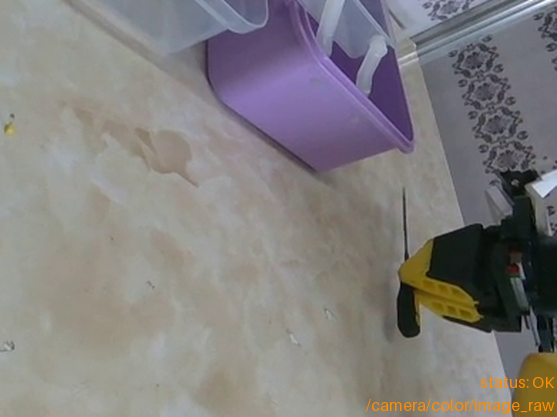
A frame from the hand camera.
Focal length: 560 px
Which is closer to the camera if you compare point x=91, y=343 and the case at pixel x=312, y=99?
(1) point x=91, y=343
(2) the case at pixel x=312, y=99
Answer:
(1)
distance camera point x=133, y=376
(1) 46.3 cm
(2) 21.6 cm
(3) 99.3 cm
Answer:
(2)
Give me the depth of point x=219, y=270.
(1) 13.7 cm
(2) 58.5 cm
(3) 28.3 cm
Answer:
(3)
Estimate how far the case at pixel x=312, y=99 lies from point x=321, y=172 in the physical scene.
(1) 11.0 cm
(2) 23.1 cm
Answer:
(1)
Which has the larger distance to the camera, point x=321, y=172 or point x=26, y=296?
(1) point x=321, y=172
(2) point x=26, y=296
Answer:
(1)
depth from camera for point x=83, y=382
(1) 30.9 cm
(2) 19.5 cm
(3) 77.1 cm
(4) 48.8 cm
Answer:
(2)
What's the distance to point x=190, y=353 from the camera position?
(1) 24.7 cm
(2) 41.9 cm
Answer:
(1)
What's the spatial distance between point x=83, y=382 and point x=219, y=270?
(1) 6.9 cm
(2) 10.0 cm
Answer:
(2)
